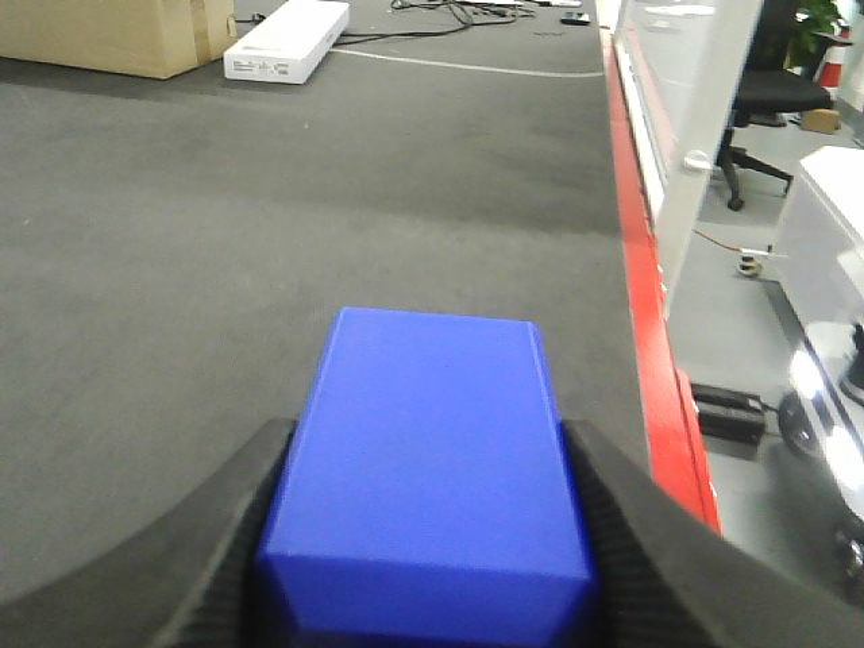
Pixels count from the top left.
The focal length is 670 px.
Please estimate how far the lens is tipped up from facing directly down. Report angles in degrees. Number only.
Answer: 56
